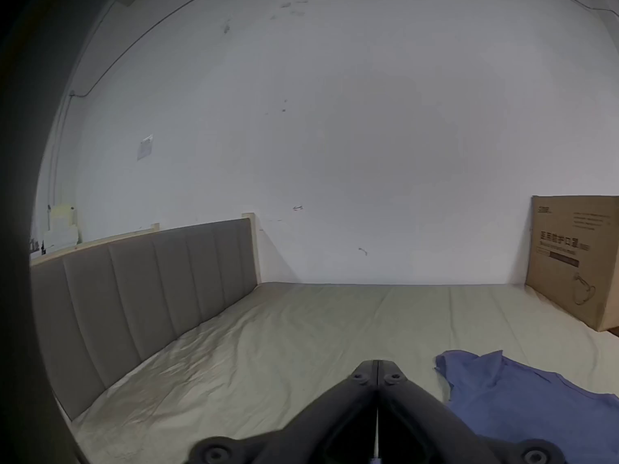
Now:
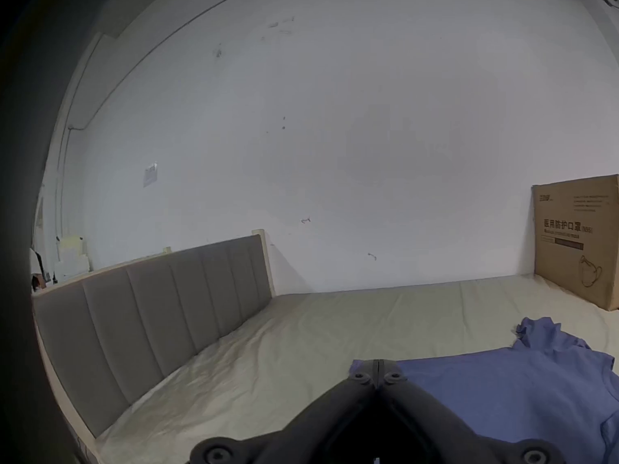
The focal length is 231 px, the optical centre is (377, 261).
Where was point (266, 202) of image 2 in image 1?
[259, 186]
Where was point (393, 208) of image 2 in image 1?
[389, 204]
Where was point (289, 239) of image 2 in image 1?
[279, 226]
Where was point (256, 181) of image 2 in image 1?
[252, 163]
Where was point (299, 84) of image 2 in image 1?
[306, 68]
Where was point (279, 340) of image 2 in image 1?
[261, 331]
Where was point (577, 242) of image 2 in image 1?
[573, 258]
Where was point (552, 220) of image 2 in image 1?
[549, 233]
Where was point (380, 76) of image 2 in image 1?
[390, 68]
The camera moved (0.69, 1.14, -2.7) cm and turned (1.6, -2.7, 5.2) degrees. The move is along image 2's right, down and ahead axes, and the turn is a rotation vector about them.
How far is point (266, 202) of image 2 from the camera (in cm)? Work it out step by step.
Same point in image 1: (259, 186)
Lens distortion: too large to triangulate
Estimated depth ≈ 116.5 cm
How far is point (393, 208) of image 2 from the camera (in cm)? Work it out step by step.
Same point in image 1: (389, 204)
Lens distortion: small
Corrected for the turn = (389, 204) rotated by (-1.6, 2.7, -5.2) degrees = (395, 209)
Shift in x = 395 − 393 = 2 px, too small to triangulate
Estimated depth ≈ 113.4 cm
